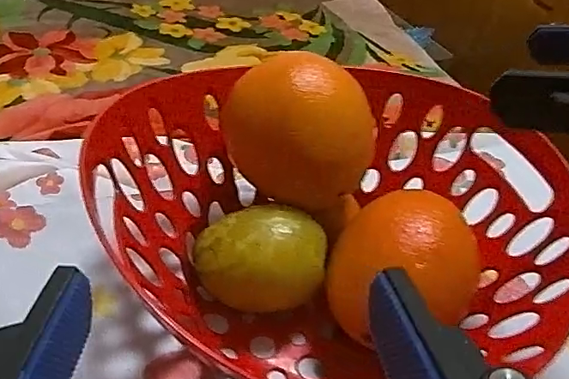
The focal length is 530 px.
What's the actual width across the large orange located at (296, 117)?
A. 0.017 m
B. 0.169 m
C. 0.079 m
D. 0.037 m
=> C.
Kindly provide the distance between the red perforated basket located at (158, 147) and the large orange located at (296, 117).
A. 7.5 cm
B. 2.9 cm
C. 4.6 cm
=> A.
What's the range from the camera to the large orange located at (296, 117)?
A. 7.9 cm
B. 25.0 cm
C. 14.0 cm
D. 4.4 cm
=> B.
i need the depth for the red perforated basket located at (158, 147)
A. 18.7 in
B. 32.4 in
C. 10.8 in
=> C.
